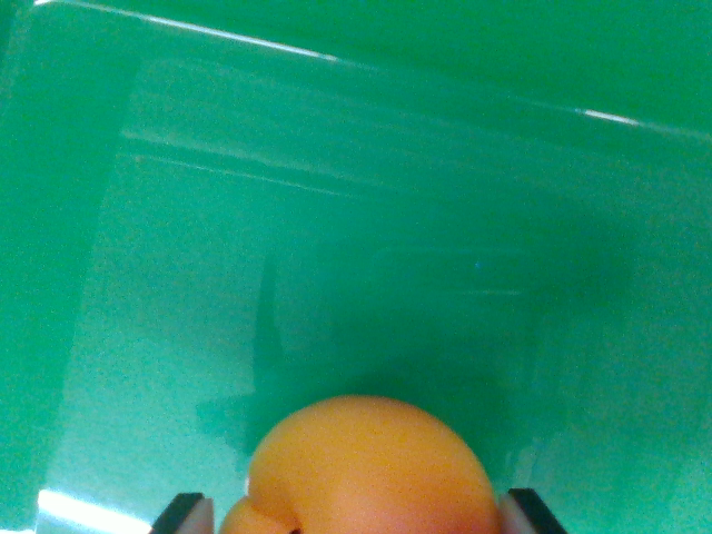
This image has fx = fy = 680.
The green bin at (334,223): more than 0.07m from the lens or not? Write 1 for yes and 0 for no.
1

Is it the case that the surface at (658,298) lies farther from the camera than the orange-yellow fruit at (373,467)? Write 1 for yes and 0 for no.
1

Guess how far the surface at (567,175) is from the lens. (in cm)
Roughly 17.0cm from the viewpoint.

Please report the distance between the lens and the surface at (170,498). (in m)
It's about 0.173m away.

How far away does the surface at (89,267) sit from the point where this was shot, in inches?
About 6.8in from the camera.

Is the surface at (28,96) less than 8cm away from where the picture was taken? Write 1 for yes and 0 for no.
0

